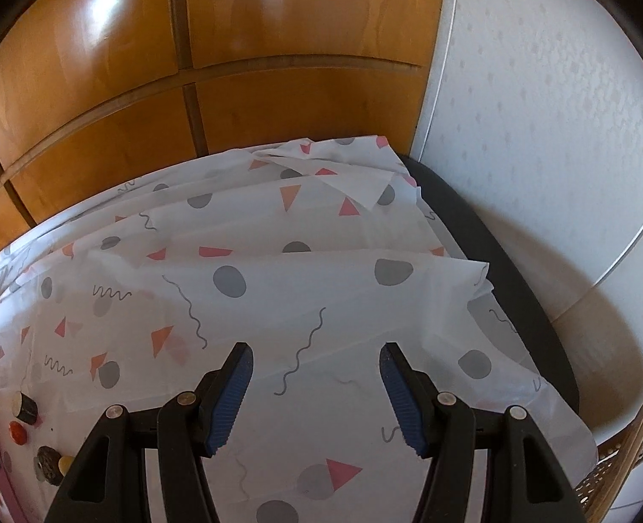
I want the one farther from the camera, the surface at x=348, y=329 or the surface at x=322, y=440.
surface at x=348, y=329
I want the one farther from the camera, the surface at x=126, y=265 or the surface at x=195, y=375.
surface at x=126, y=265
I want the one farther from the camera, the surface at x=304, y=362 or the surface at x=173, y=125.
surface at x=173, y=125
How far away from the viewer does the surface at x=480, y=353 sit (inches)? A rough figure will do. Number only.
7
